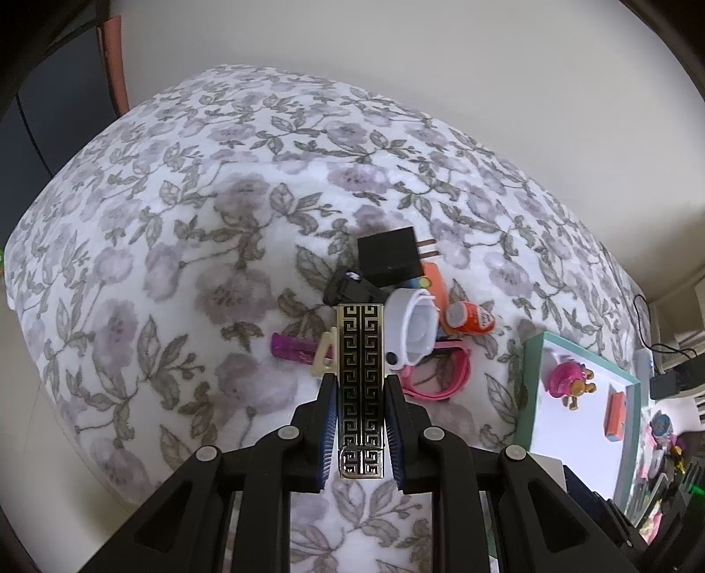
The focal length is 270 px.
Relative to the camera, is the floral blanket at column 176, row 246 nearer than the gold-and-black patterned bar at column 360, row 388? No
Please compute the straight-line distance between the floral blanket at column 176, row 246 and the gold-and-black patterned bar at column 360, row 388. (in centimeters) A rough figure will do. Roughly 23 cm
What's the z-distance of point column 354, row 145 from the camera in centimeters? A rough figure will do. Roughly 32 cm
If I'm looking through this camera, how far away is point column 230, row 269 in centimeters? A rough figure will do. Roughly 22 cm
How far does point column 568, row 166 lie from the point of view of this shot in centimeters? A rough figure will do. Roughly 34 cm
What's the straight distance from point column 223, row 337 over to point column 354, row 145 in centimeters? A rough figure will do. Roughly 29 cm
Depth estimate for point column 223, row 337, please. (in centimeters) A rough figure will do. Roughly 20 cm
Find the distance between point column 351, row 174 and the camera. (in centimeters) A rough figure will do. Roughly 28 cm
